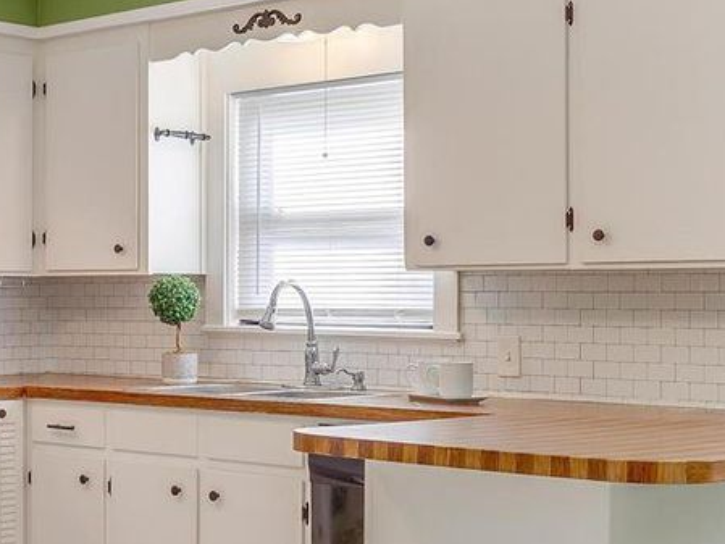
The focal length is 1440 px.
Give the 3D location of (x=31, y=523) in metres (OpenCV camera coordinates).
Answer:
(-1.15, 0.88, 4.96)

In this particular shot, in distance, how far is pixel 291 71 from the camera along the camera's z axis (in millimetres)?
5121

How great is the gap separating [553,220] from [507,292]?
1.72 feet

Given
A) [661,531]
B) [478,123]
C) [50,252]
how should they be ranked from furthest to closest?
[50,252] > [478,123] > [661,531]

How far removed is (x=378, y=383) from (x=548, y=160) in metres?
1.12

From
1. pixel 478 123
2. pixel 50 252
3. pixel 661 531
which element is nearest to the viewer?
pixel 661 531

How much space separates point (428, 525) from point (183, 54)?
2525 mm

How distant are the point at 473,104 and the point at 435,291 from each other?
0.74m

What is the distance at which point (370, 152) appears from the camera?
195 inches

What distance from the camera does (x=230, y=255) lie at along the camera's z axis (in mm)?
5340

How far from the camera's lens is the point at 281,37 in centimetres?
489

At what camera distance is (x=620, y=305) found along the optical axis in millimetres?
4260

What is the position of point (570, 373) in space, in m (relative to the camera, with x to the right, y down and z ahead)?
(0.62, 0.30, 4.35)

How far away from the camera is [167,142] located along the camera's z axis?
5.20m

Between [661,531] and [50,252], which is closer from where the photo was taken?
[661,531]

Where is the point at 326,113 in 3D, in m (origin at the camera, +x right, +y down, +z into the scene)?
(-0.13, -0.56, 5.08)

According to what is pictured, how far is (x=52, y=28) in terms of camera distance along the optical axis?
539 centimetres

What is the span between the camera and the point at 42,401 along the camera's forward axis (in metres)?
4.93

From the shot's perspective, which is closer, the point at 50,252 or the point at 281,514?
the point at 281,514

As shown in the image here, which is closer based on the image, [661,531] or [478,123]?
[661,531]

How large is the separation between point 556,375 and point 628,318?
294 mm

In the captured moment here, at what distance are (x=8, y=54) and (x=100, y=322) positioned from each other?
110cm

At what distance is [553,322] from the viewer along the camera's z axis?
4.40m
